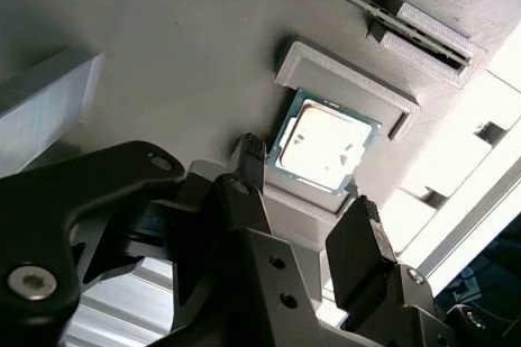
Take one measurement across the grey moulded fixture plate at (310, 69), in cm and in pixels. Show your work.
Physical span ≈ 5.8 cm
Edge pixels: (283, 58), (412, 122)
Span in pixels = sqrt((412 - 283)^2 + (122 - 58)^2) = 144 px
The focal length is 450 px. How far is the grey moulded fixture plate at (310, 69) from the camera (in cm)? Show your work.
Depth = focal length * physical span / span in pixels = 450 * 5.8 / 144 = 18.1 cm
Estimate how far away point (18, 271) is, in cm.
6.6
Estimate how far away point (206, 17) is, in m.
0.173
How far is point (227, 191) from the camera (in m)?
0.111
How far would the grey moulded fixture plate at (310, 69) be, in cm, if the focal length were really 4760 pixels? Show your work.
Depth = focal length * physical span / span in pixels = 4760 * 5.8 / 144 = 191.7 cm
